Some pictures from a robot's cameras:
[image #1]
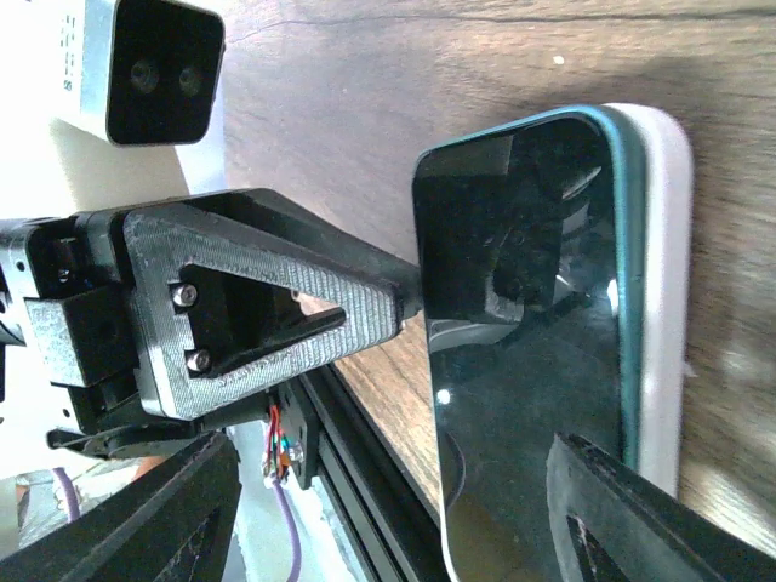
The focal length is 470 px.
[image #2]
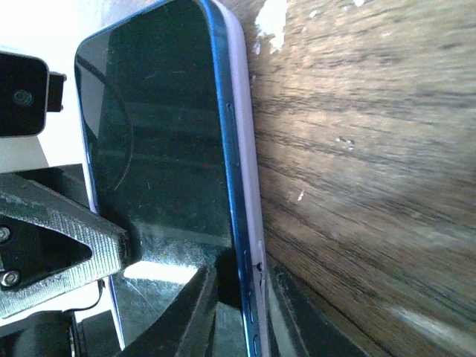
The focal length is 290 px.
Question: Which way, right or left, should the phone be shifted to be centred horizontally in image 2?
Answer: right

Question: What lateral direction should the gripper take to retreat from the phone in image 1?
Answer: left

